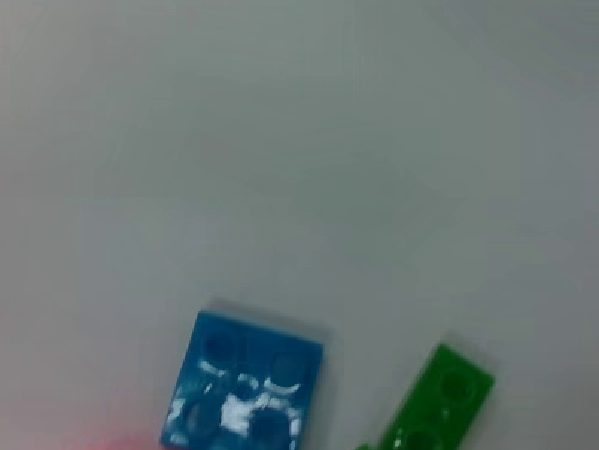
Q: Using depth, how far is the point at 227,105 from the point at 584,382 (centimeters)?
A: 11.4 cm.
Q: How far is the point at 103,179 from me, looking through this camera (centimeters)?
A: 23.3 cm.
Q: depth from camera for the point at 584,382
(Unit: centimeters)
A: 22.2 cm.
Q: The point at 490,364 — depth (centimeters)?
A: 22.3 cm.
